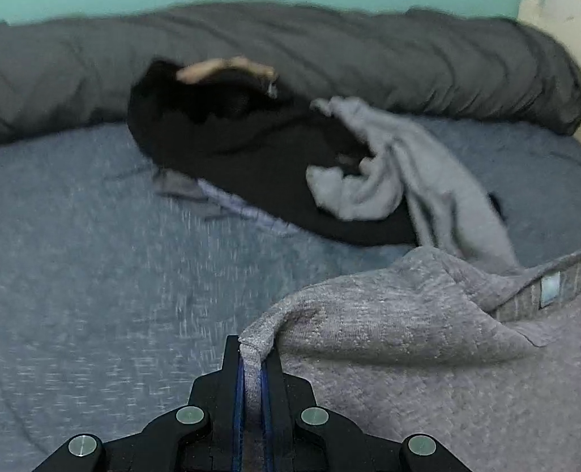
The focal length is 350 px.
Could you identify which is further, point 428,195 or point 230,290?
point 428,195

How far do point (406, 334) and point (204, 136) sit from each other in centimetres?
49.5

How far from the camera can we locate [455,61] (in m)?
0.71

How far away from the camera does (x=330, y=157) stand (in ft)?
1.78

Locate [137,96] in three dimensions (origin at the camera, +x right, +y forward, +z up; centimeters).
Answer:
(-25.8, 53.0, 24.7)

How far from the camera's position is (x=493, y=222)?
0.41 meters

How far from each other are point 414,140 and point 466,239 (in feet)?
0.66

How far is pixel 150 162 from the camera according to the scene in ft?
1.72

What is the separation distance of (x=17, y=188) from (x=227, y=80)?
40.3cm

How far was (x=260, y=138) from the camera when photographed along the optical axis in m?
0.54

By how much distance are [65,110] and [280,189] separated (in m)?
0.44

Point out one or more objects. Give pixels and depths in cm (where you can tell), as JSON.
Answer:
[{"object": "black garment", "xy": [237, 151], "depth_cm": 52.1}, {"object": "grey knit shirt", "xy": [447, 355]}, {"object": "blue bed", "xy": [22, 292], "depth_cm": 33.4}, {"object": "rolled dark grey duvet", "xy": [251, 51], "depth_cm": 61.3}]

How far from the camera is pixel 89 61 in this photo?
20.52 inches

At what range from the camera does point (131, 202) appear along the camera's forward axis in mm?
459

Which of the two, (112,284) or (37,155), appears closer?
(112,284)

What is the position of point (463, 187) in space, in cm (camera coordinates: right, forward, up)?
(25.0, 45.5, 7.1)

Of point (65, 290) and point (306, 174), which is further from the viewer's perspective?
point (306, 174)

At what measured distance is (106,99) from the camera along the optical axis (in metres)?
0.55
